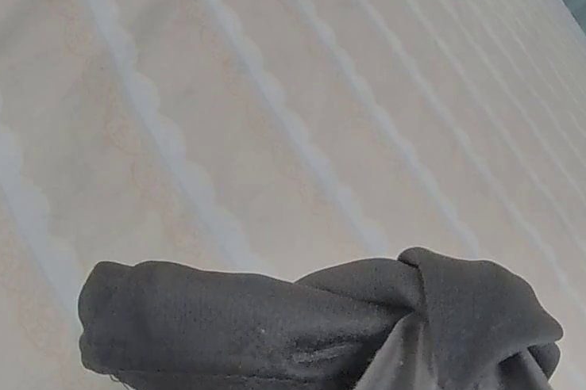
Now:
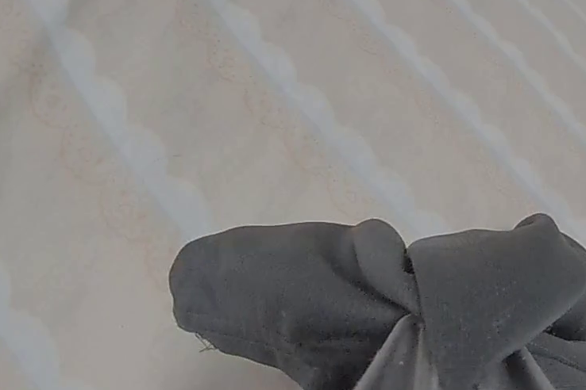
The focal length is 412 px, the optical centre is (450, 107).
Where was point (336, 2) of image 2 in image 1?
[239, 82]
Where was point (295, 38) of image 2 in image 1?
[191, 114]
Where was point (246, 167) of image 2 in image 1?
[122, 237]
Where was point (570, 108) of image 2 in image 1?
[457, 207]
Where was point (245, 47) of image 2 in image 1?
[141, 118]
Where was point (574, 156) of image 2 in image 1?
[452, 255]
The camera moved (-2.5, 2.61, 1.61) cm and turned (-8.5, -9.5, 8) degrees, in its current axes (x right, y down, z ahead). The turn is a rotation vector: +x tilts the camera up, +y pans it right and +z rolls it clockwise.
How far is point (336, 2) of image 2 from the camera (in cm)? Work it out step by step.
In image 1: (239, 82)
Lens distortion: too large to triangulate
Depth by eye ≈ 23.6 cm
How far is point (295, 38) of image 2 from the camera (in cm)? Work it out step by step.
In image 1: (191, 114)
Lens distortion: too large to triangulate
Depth by eye ≈ 20.7 cm
